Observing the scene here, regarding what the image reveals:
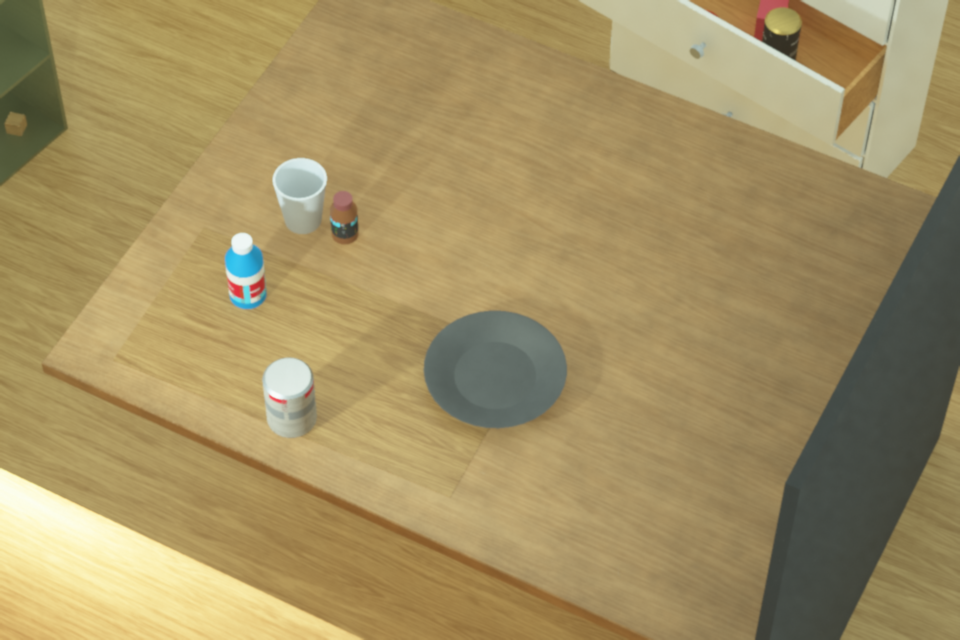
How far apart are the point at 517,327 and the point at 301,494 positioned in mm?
759

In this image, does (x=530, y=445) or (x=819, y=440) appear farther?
(x=530, y=445)

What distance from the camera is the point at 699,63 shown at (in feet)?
14.868

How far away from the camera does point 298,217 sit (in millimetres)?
3867

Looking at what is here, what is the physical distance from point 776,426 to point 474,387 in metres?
0.454

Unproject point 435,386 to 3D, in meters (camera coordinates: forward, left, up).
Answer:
(3.719, 0.067, -0.099)

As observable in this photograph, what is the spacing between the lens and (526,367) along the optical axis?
375.6cm

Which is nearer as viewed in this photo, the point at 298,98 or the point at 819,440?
the point at 819,440

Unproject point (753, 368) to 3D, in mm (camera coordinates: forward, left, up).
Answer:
(3763, -414, -73)

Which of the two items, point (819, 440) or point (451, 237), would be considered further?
point (451, 237)

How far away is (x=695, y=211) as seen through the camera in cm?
394.0

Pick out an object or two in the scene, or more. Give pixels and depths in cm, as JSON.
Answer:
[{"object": "bottle", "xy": [344, 218], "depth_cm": 384.7}, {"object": "cup", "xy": [301, 194], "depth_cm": 392.2}]

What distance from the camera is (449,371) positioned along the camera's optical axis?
374.8 cm

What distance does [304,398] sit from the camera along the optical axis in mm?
3612

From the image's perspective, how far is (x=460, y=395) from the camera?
12.219 ft

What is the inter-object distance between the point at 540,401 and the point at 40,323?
127.0cm

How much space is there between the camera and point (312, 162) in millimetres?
3865

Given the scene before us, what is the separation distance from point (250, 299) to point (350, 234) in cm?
19.6
